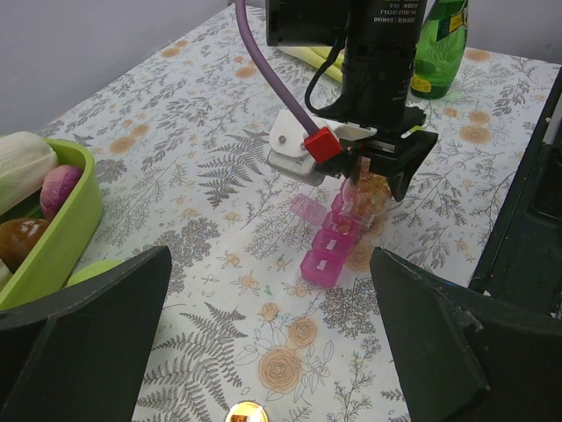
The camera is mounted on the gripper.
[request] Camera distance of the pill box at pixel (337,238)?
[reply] ~37.1 centimetres
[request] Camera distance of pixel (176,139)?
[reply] ~54.4 centimetres
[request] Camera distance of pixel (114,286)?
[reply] ~9.8 centimetres
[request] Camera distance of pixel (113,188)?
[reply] ~49.0 centimetres
